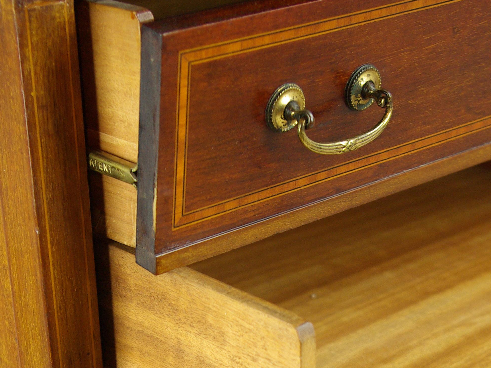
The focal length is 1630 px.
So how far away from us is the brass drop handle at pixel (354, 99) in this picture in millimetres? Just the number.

787

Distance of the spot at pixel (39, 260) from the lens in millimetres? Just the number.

769

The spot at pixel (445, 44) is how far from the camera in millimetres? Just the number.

823

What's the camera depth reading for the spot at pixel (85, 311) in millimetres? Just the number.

800

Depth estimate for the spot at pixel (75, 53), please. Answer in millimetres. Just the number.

736

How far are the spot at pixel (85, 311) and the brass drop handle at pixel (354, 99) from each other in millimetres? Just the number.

167

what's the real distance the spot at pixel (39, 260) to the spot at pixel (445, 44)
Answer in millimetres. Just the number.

236

